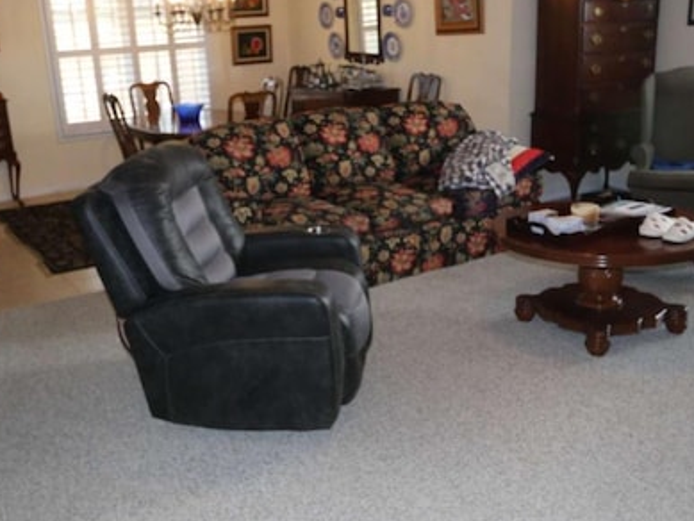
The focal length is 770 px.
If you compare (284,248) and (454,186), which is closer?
(284,248)

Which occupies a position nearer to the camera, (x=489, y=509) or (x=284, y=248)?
(x=489, y=509)

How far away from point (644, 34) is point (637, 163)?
1.48 metres

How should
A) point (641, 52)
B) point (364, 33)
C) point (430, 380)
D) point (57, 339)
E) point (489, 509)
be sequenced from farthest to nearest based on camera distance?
point (364, 33) > point (641, 52) > point (57, 339) > point (430, 380) > point (489, 509)

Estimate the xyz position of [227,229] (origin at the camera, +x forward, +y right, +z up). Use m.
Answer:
(3.41, -0.53, 0.14)

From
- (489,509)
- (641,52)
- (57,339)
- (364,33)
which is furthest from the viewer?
(364,33)

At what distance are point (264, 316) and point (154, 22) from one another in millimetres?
6054

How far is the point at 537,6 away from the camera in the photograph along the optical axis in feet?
19.7

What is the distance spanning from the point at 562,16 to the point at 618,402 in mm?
3630

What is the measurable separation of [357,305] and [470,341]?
93cm

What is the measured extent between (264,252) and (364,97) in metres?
3.92

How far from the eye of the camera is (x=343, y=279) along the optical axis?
123 inches

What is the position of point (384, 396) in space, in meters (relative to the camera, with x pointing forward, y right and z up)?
(3.21, 0.16, -0.57)

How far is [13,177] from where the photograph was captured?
7.34 metres

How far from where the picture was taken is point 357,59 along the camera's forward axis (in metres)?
7.67

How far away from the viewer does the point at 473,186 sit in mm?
4631

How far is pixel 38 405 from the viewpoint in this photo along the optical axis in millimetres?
3277

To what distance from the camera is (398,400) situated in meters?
3.18

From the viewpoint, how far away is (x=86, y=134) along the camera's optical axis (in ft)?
25.5

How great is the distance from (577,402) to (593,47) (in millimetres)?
3576

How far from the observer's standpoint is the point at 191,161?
3.27 m

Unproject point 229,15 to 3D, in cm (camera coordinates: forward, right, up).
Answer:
(821, -125, 261)

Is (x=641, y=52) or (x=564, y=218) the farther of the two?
(x=641, y=52)
